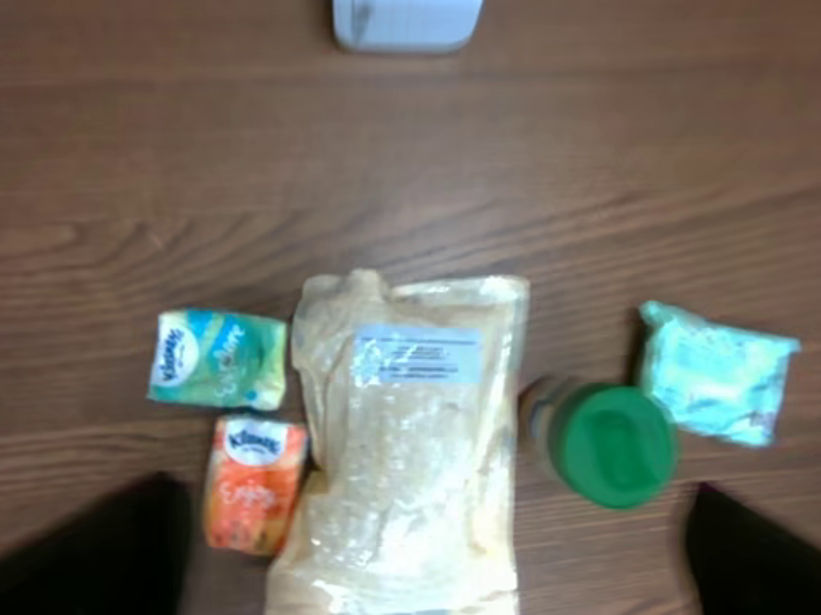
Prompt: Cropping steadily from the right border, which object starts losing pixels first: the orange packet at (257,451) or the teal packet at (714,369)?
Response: the teal packet

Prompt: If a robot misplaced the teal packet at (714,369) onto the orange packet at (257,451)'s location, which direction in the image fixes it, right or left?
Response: right

